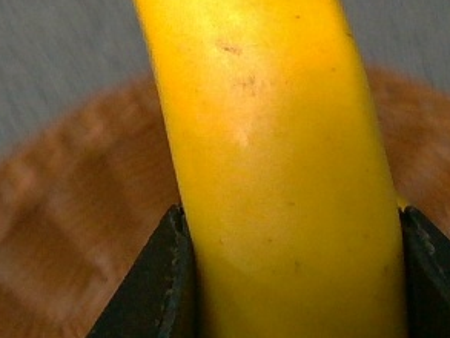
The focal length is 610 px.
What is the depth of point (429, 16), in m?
0.31
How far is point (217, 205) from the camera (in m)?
0.08
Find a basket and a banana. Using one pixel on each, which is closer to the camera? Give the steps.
Basket: at (0, 291), depth ≈ 18.4 cm
Banana: at (291, 203), depth ≈ 8.0 cm
Compare the depths: 8.0 < 18.4
Closer: banana
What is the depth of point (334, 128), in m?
0.08
